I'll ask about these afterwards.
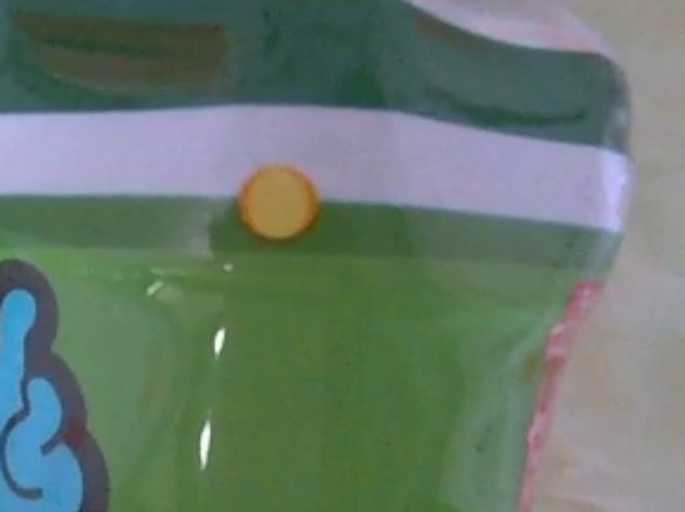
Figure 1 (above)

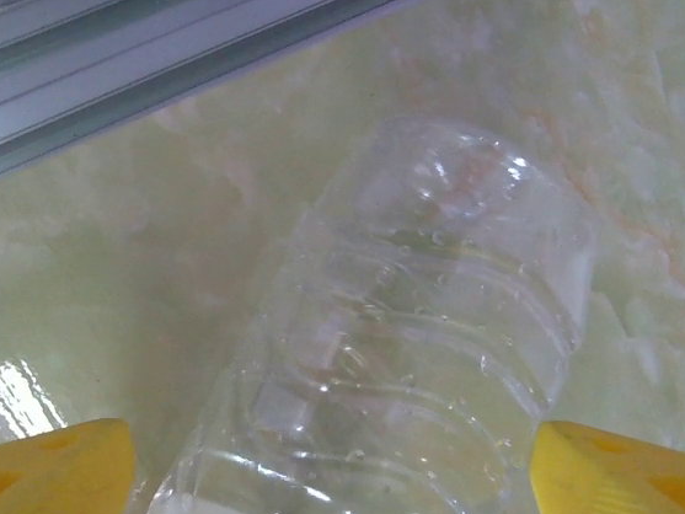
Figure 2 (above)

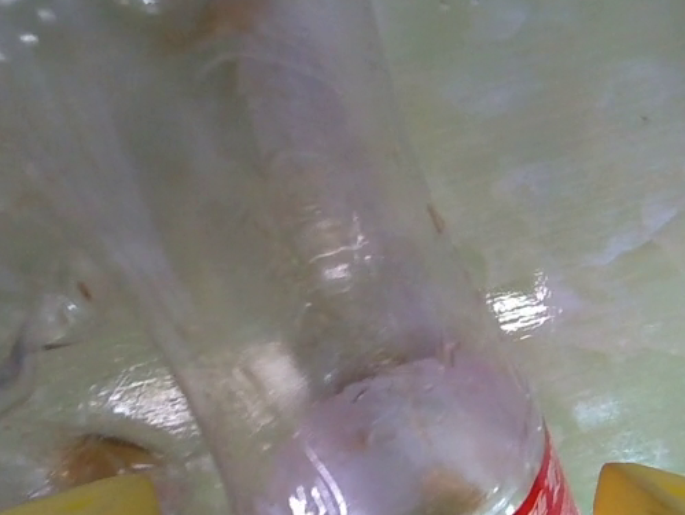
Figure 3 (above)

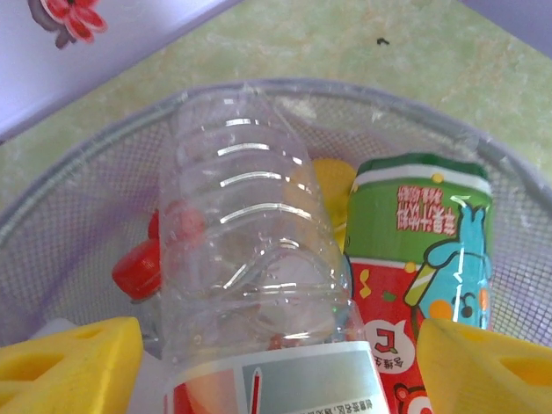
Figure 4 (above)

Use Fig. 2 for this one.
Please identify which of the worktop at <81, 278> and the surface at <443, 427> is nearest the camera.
the worktop at <81, 278>

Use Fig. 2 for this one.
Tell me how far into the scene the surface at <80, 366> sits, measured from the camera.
4.9 inches

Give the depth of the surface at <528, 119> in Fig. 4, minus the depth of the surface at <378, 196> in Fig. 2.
14.7 inches

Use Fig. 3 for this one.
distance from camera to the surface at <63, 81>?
4.6 inches

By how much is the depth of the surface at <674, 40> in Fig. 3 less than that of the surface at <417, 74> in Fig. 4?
17.1 inches

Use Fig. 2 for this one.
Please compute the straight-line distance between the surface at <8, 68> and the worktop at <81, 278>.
2.3 inches

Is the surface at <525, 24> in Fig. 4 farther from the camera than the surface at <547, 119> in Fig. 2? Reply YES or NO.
YES

